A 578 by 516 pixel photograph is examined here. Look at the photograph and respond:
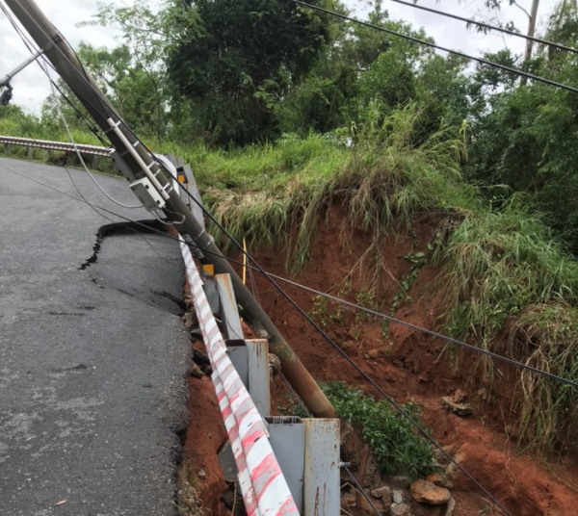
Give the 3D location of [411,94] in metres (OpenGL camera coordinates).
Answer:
(2.96, 3.94, -12.64)

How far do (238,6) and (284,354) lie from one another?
11.7 meters

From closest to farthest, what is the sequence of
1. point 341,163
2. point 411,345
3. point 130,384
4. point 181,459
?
point 181,459 → point 130,384 → point 411,345 → point 341,163

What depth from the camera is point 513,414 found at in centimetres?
604

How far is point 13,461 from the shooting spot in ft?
10.2

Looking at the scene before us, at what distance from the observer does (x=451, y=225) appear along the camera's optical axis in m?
7.47

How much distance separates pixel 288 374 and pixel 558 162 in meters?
5.09

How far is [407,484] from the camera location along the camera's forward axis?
614 centimetres

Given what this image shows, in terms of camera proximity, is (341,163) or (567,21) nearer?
(341,163)

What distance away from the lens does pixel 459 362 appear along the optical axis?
21.9 feet

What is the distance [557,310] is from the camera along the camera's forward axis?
19.4ft

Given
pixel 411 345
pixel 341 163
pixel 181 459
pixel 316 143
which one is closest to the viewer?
pixel 181 459

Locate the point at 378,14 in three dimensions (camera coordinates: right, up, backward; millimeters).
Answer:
(3881, 10595, -22844)

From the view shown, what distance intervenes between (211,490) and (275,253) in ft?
17.6

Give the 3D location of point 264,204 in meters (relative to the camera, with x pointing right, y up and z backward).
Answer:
(-0.40, 0.86, -8.48)

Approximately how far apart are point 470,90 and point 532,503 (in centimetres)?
912

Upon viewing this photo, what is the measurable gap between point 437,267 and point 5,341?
17.8ft

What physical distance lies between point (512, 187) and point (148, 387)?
7.66m

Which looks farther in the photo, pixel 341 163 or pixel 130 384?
pixel 341 163

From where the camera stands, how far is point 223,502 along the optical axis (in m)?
3.62

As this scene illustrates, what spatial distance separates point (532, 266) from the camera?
21.2 feet

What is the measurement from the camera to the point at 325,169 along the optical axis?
8820mm
